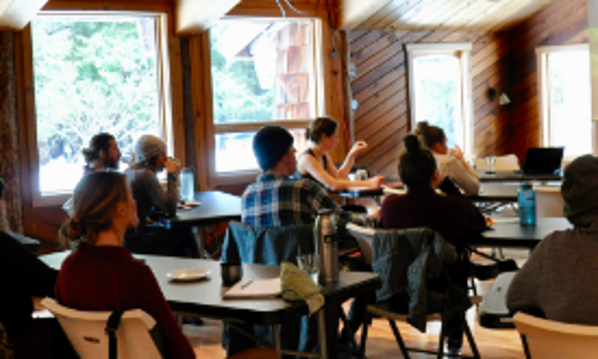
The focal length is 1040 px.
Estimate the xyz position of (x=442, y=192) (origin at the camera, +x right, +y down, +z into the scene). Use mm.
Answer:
(724, 66, 5206)

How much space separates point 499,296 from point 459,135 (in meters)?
8.35

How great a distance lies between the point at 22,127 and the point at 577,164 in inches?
221

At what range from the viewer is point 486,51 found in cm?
1181

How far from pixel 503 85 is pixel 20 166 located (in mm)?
6267

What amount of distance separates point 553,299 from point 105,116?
6.02 metres

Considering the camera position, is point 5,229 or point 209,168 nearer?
point 5,229

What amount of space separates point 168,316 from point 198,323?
3.41 m

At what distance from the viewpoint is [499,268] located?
492 cm

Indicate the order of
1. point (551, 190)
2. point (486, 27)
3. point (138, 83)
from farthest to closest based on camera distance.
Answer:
point (486, 27) → point (138, 83) → point (551, 190)

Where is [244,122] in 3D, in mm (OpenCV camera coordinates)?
(-475, -501, 9251)

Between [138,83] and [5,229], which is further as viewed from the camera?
[138,83]

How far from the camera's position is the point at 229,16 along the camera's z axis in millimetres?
9051

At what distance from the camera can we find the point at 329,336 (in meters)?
5.04

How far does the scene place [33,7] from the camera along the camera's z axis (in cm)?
739

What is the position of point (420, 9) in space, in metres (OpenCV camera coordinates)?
(1.22, -1.69, 10.30)

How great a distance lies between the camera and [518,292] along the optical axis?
9.64ft

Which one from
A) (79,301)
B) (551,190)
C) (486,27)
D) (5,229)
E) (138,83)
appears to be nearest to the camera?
(79,301)

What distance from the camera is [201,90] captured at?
8841 mm

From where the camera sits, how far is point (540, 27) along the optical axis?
38.7 feet

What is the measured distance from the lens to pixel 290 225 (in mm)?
4822

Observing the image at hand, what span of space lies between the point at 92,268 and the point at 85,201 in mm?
227

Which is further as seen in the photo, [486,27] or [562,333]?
[486,27]
